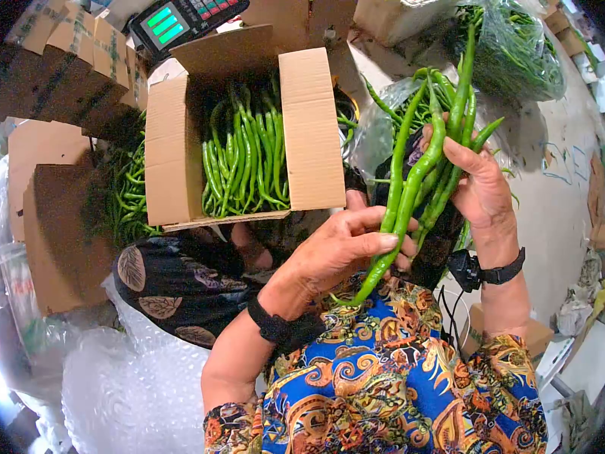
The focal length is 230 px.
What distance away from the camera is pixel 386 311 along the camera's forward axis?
0.304 m

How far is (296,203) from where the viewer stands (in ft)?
1.201

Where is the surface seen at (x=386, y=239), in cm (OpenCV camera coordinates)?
(8.4, 1.3, 22.2)

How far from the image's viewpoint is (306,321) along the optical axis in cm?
31.8

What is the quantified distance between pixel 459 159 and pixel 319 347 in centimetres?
28.0

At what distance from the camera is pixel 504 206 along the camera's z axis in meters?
0.171

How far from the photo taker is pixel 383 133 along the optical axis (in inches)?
20.01

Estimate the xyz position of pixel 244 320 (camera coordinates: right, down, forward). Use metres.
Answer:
(-0.071, 0.113, 0.260)

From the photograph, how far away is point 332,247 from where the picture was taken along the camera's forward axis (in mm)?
231

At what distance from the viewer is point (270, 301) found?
254 millimetres

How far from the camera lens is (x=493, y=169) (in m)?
0.161

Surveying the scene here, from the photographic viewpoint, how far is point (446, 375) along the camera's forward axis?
6.65 inches

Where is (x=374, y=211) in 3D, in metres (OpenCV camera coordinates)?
(0.077, -0.016, 0.241)
